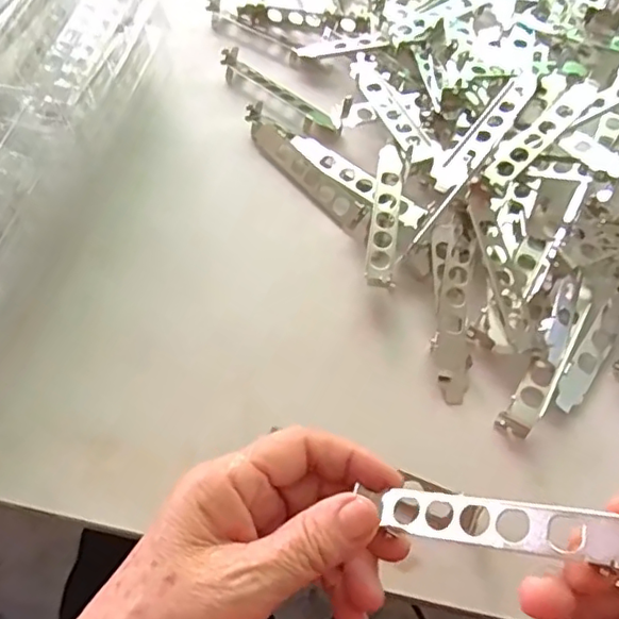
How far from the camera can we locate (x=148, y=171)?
46.6 cm

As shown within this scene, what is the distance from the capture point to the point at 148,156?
1.541 feet

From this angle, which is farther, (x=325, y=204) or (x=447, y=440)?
(x=325, y=204)

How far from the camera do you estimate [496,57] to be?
1.577ft

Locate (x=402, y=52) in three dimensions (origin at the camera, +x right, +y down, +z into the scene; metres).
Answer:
(0.075, -0.206, 0.492)

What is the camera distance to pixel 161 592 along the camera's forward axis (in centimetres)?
23.1

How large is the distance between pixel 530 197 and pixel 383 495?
247mm

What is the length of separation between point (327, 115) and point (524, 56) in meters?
0.16

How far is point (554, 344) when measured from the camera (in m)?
0.36

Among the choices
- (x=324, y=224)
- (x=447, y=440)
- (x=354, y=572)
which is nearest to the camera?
(x=354, y=572)

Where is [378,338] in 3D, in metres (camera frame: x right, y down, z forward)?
(0.044, 0.019, 0.390)

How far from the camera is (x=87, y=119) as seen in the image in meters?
0.42

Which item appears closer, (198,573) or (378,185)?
(198,573)

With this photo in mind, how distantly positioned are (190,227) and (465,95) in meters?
0.23

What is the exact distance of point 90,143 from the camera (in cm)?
42.8

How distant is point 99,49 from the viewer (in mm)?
424

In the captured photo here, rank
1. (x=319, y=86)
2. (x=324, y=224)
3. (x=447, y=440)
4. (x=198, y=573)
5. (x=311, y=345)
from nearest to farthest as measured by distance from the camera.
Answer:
(x=198, y=573)
(x=447, y=440)
(x=311, y=345)
(x=324, y=224)
(x=319, y=86)

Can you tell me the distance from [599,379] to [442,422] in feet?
0.32

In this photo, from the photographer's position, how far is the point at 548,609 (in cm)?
21.4

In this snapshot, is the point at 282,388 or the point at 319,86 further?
the point at 319,86

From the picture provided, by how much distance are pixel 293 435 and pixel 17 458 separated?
19.1 cm

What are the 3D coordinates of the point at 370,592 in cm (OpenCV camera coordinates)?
(2.6, 12.1, 26.2)

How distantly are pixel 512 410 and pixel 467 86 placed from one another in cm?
24.4
